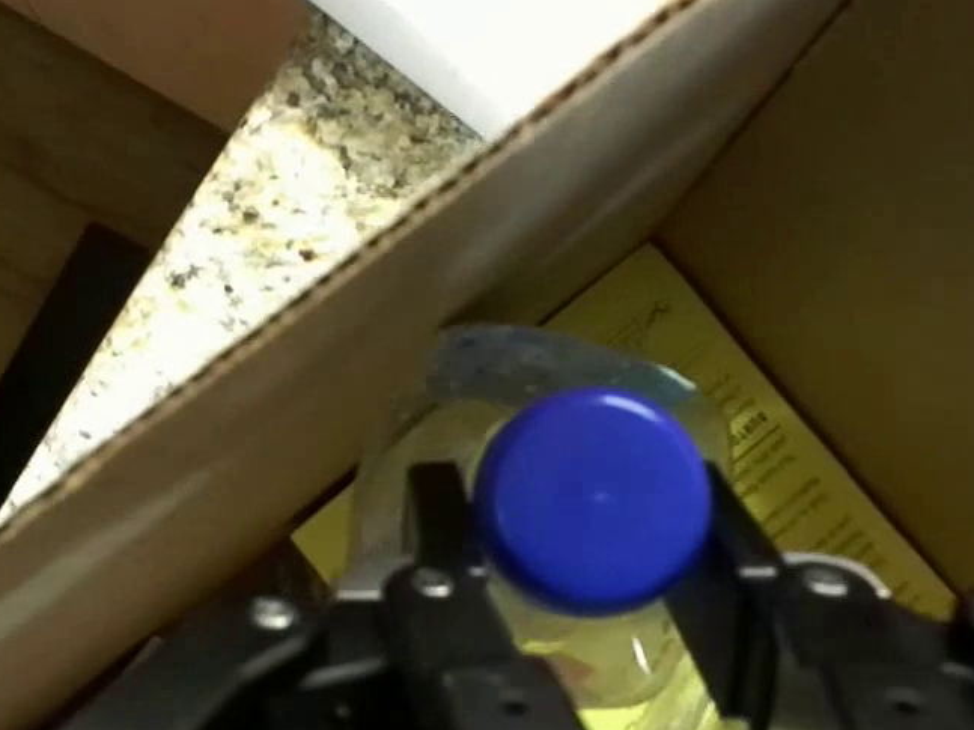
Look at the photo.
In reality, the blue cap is 3.1 centimetres wide.
